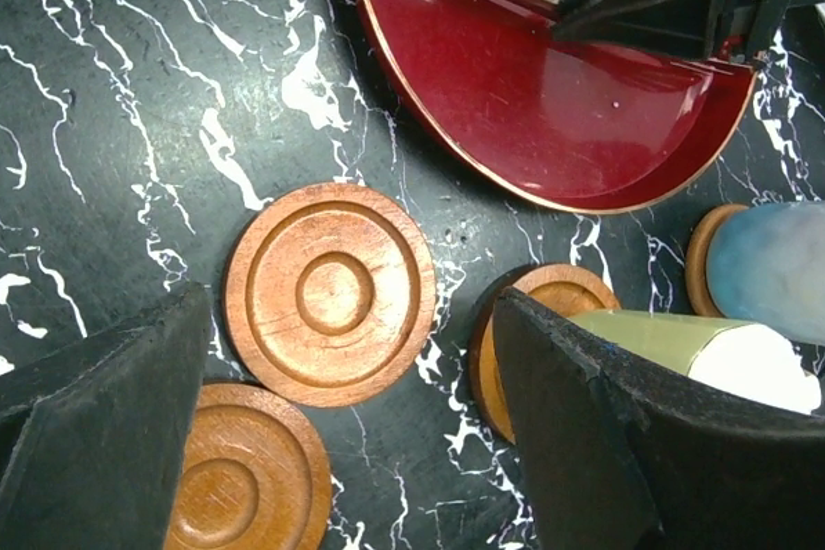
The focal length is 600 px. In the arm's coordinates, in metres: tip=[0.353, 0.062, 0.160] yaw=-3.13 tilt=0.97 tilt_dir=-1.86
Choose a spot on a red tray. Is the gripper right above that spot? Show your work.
Red tray: pixel (590, 125)
Going straight down, the gripper lands at: (235, 271)
Error right in the image: about 0.217 m
Error up in the image: about 0.084 m
Image right, in the arm's axes = (cos(yaw), sin(yaw)) = (cos(-3.13), sin(-3.13)) = (-1.000, -0.012)
Image up, in the arm's axes = (-sin(yaw), cos(yaw)) = (0.012, -1.000)
Move = error right * image right + error up * image up = 0.217 * (-1.000, -0.012) + 0.084 * (0.012, -1.000) = (-0.216, -0.087) m
Goal = tip + move = (0.353, 0.062) + (-0.216, -0.087) = (0.137, -0.025) m
Distance to move = sqrt((-0.216)^2 + (-0.087)^2) = 0.233 m
Lined up (within 0.02 m)? 0.233 >= 0.02, so no
